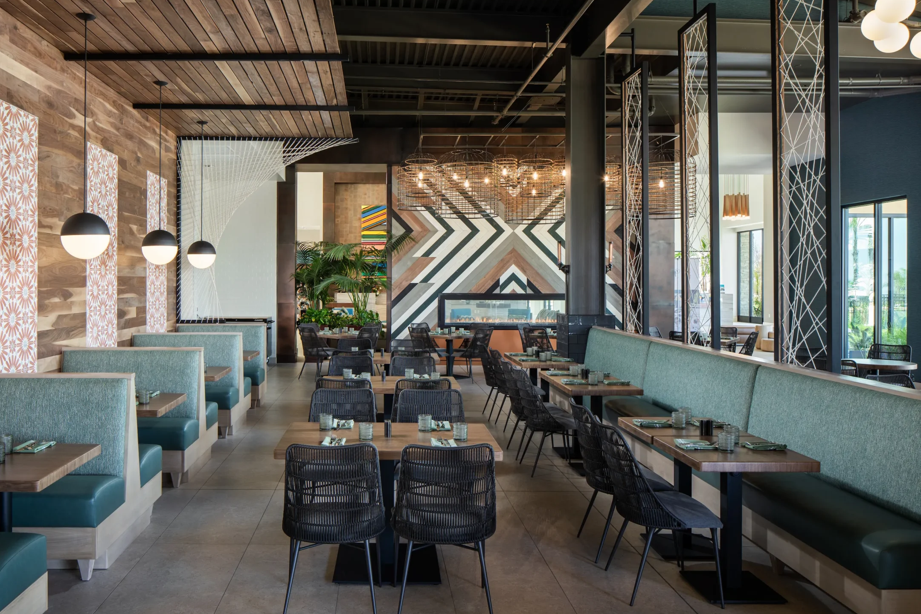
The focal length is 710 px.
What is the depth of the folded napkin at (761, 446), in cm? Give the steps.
Edges: (741, 446), (787, 446)
Actual size ≈ 24.6 cm
Size in pixels = 787 - 741 = 46 px
Distance from the camera = focal length * actual size / size in pixels = 710 * 24.6 / 46 = 379.7 cm
